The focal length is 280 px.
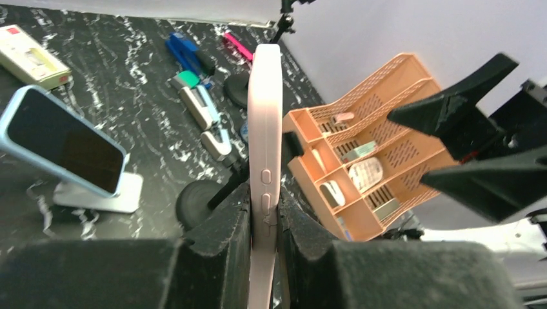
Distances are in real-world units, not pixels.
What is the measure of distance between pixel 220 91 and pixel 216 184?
0.261m

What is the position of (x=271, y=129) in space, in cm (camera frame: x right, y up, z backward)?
(0.1, 1.0, -9.8)

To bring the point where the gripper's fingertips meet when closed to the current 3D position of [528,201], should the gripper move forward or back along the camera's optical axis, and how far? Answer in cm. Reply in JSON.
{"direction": "forward", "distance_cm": 7.0}

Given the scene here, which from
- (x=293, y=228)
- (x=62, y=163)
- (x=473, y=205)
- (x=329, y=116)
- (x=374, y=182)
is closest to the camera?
(x=293, y=228)

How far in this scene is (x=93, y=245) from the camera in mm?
33

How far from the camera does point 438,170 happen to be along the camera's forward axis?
0.226 m

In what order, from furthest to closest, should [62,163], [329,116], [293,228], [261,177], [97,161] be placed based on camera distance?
[329,116] > [97,161] > [62,163] > [261,177] > [293,228]

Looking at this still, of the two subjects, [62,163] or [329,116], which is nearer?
[62,163]

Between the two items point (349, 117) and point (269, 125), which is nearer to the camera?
point (269, 125)

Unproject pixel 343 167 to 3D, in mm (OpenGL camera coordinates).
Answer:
(169, -22, -629)

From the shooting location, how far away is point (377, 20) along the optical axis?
29.78 inches

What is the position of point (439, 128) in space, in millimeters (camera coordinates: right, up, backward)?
(189, 32, -306)

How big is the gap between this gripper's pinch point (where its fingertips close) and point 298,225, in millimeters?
62

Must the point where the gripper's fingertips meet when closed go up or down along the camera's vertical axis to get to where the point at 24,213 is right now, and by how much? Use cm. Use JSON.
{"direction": "down", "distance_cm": 5.7}

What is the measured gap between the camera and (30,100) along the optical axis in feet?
0.921

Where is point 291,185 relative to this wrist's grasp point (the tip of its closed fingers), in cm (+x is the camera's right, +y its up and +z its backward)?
(5.7, -4.7, -49.6)

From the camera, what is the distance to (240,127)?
0.651 m

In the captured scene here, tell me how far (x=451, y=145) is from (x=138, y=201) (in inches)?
17.47

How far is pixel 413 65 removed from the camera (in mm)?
701

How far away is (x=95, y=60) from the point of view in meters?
0.540

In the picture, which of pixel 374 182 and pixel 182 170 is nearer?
pixel 182 170

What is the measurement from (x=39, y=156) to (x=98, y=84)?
0.287 meters

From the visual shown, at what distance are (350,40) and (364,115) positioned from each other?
22.7cm

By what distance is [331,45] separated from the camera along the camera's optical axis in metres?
0.873

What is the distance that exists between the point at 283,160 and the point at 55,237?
325 millimetres

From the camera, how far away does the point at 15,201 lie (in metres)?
0.369

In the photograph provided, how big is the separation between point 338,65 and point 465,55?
1.101ft
